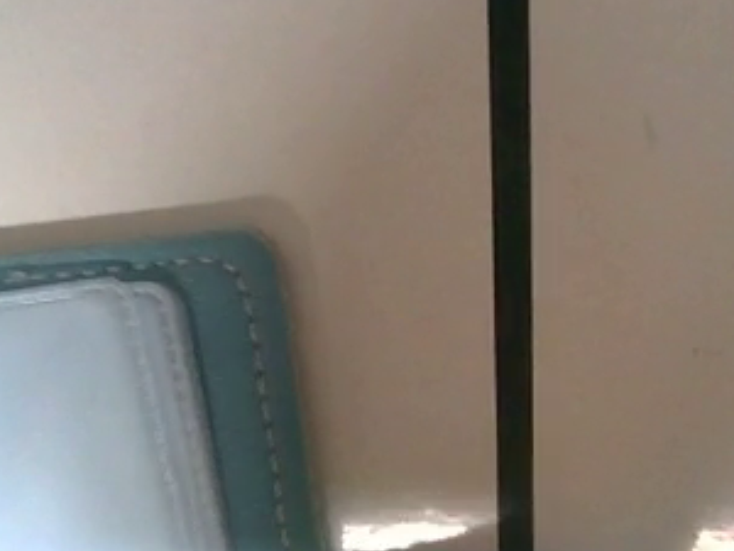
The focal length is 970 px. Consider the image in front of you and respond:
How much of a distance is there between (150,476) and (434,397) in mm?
35

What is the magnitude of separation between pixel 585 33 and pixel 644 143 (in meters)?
0.012

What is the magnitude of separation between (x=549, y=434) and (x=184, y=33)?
5.7cm

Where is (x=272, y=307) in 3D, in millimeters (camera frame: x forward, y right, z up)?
(104, -10, -4)

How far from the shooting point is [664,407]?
0.102 metres

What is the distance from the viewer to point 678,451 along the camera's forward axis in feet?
0.338

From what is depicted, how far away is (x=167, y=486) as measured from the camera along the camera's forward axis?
112 mm

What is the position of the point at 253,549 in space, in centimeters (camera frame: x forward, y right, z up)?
(11.0, -1.3, -3.2)

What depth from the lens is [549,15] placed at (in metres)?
0.095

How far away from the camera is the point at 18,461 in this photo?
0.371 ft

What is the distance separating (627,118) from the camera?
0.314ft

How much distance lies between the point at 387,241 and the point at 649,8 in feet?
0.110

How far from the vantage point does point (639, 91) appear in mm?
95

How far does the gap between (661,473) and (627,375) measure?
0.012 m

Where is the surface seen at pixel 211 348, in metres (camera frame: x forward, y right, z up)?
(0.105, -0.017, -0.008)

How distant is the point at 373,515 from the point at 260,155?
0.042m

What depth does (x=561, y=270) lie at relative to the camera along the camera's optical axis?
10.0 centimetres

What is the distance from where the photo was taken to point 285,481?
108mm
